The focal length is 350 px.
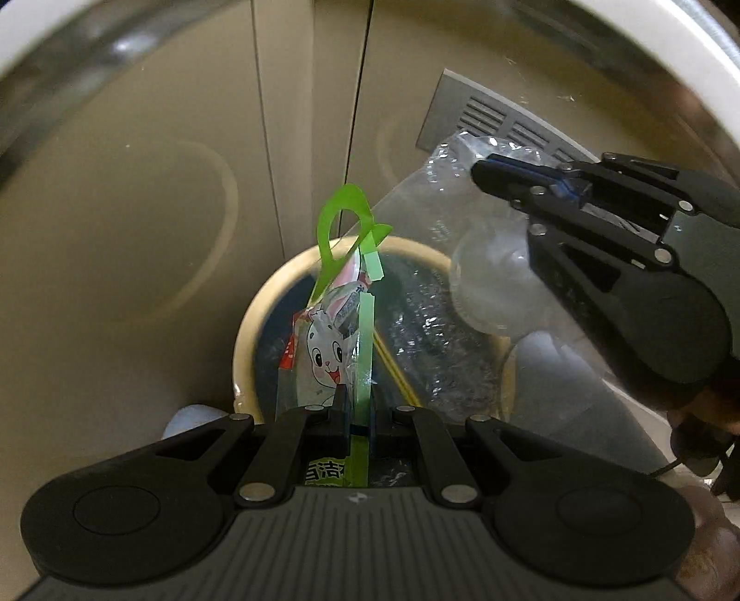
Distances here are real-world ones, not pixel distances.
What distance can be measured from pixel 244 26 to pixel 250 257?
0.760 ft

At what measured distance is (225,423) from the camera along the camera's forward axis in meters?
0.088

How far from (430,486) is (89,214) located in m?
0.177

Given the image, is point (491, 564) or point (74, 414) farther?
point (74, 414)

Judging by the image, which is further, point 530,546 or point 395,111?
point 395,111

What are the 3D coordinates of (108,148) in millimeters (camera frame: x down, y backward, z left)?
(-74, -115, 117)

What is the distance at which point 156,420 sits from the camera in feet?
0.920

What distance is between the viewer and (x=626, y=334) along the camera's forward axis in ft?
0.253

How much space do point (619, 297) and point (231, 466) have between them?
0.119 metres

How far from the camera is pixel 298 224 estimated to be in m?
0.429

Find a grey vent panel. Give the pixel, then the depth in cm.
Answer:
[490, 120], 21.3 cm

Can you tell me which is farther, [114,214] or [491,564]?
[114,214]

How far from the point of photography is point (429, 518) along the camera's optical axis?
5.2cm

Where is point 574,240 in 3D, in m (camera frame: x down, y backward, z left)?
(-0.025, -0.108, -0.078)

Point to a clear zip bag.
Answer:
(440, 296)

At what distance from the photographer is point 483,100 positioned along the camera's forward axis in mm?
201

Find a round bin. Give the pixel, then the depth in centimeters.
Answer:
[252, 323], 32.2 centimeters

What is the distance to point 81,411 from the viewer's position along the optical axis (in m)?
0.165

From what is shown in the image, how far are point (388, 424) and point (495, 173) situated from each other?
0.423 feet

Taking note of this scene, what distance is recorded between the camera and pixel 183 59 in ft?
0.404
